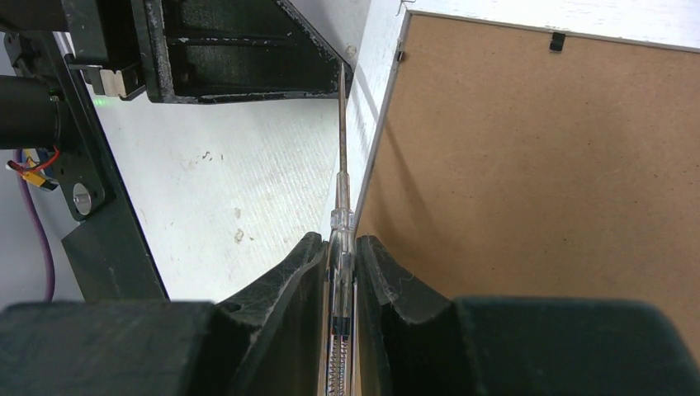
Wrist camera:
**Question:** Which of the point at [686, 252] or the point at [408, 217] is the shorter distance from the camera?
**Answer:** The point at [686, 252].

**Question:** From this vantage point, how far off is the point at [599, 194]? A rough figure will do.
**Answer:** Around 13 cm.

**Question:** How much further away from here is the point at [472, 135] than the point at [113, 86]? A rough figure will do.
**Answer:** Around 3 cm.

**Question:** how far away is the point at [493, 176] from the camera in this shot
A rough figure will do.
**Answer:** Around 15 cm.

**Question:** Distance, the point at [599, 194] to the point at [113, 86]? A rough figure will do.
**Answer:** Around 18 cm.

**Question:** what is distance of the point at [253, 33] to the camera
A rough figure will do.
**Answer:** Around 15 cm.

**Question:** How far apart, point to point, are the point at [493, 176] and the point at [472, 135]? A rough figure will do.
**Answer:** Around 2 cm.

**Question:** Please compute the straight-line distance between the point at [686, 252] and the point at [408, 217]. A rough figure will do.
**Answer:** Around 10 cm.

